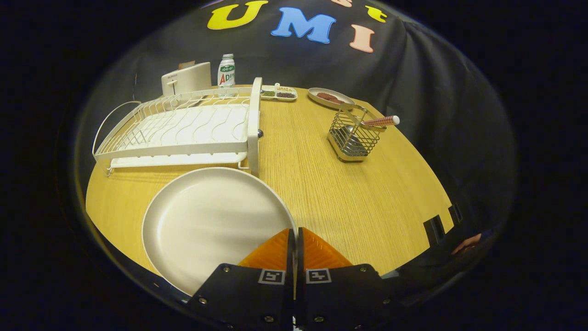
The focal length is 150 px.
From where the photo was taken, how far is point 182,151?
0.134 m

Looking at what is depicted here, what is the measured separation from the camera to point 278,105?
44.8 centimetres

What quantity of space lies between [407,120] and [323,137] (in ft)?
2.662

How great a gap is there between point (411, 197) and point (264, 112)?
44.5 centimetres

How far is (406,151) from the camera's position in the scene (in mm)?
374

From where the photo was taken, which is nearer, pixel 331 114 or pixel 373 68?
pixel 331 114

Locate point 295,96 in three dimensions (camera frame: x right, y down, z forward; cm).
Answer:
(-0.8, -31.8, 49.5)

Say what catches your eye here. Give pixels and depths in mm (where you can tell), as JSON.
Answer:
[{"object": "striped reddish handle", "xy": [380, 122]}, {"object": "square wire basket", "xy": [351, 135]}, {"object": "pale wooden table", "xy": [349, 192], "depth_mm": 236}, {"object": "white wire dish rack", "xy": [177, 128]}]

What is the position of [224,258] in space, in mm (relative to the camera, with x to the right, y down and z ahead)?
(-83, 114, 130)

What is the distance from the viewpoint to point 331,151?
31.2 centimetres

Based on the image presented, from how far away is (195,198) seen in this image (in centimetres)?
17.1

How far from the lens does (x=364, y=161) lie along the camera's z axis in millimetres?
304

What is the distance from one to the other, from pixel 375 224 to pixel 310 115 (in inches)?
14.95

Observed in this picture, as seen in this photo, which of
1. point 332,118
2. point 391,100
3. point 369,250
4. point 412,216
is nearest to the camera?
point 369,250

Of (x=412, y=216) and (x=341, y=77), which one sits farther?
(x=341, y=77)

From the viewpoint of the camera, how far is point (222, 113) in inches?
12.39

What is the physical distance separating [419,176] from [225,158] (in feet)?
1.421

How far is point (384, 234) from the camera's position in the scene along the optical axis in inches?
7.15
